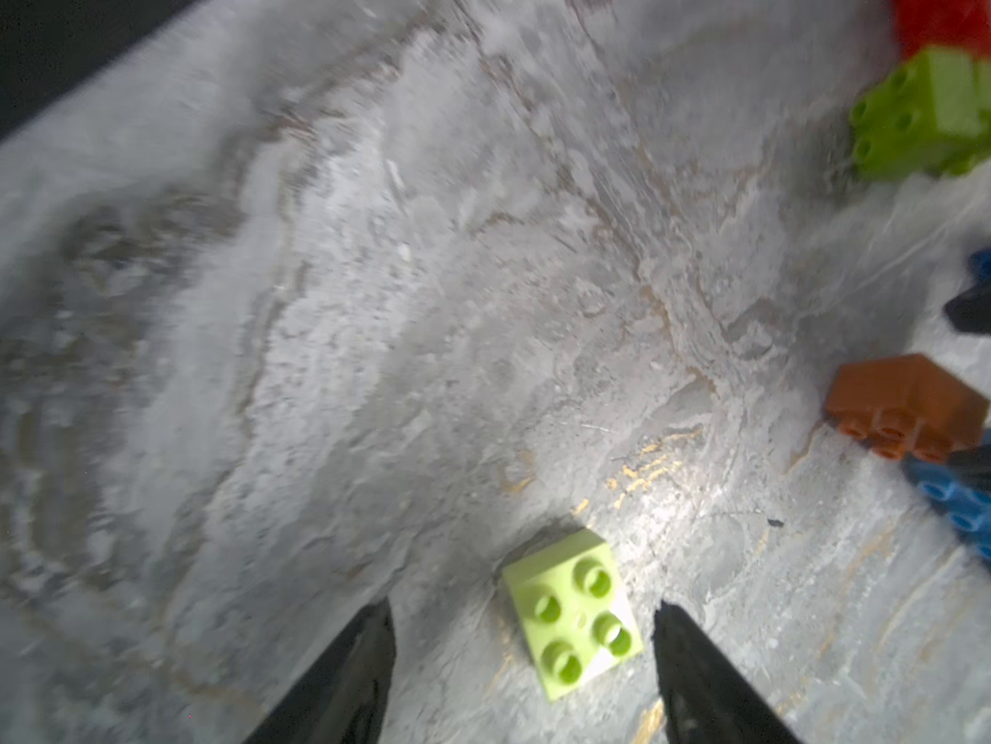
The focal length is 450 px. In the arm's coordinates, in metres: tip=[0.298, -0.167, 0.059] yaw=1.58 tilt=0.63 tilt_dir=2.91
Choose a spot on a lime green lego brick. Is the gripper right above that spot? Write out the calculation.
Lime green lego brick: at (571, 612)
Where the gripper would land: (502, 580)
Offset right in the picture ≈ 0.019 m
Offset up in the picture ≈ -0.007 m
Picture right, in the arm's axes = (cos(yaw), sin(yaw)) = (cos(1.58), sin(1.58)) = (-0.009, 1.000)
Picture up, in the arm's axes = (-sin(yaw), cos(yaw)) = (-1.000, -0.009)
Move = offset right × picture right + offset up × picture up = 0.019 × (-0.009, 1.000) + (-0.007) × (-1.000, -0.009) = (0.007, 0.019) m
Goal = tip + move = (0.298, -0.167) + (0.007, 0.019) = (0.305, -0.148) m
Distance to move = √(0.007² + 0.019²) = 0.02025 m
Lined up (within 0.02 m)? 0.02025 ≥ 0.02, so no
